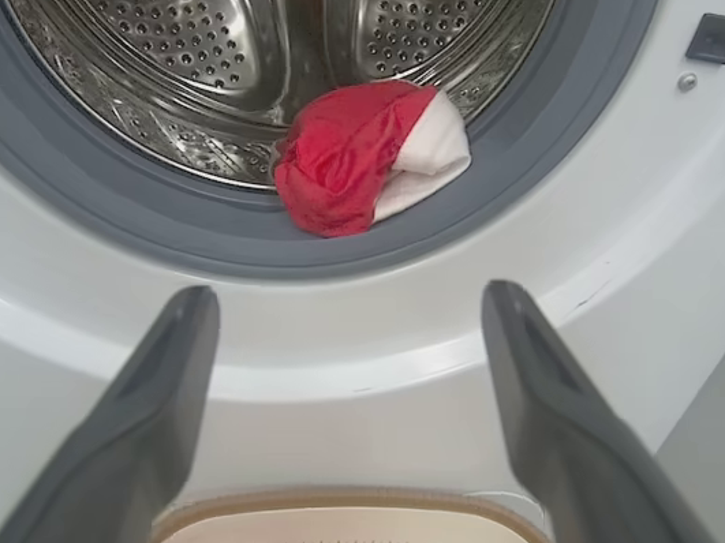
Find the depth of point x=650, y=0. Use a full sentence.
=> Relative to the camera, point x=650, y=0 sits at a depth of 30.0 centimeters.
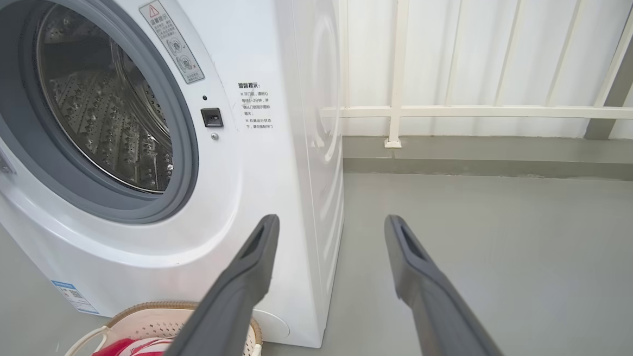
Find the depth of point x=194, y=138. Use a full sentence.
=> Relative to the camera, point x=194, y=138 sits at a depth of 34.4 centimeters.
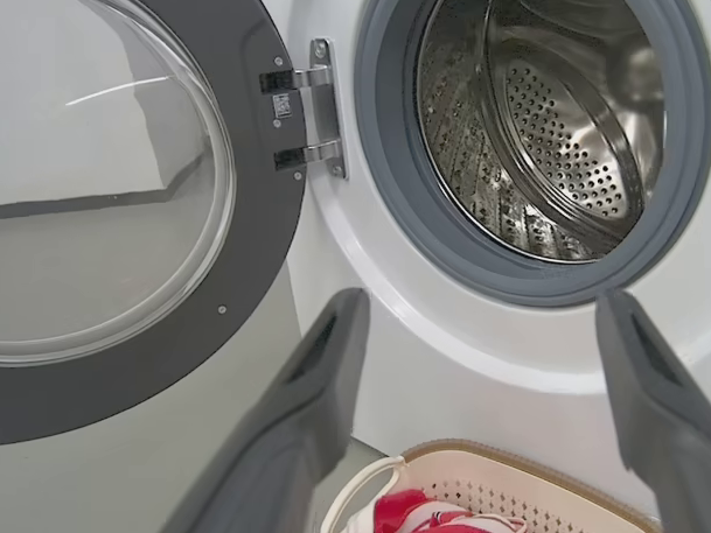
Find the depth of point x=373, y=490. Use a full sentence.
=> Relative to the camera, point x=373, y=490 sits at a depth of 58.5 centimeters.
